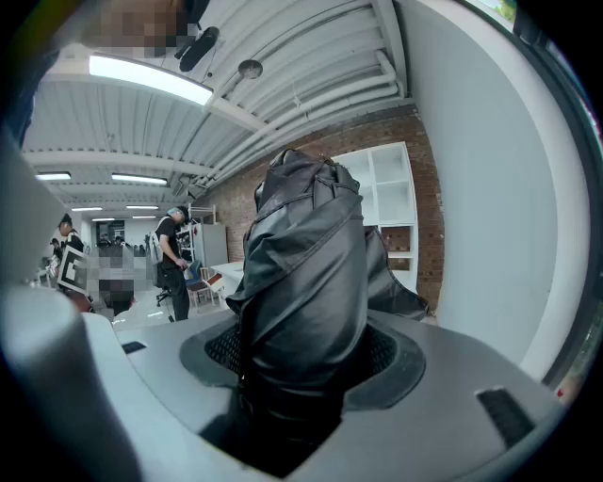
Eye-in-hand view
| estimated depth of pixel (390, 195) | 114 cm |
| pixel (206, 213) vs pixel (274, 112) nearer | Pixel (274, 112) |
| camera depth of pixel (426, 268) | 106 cm |
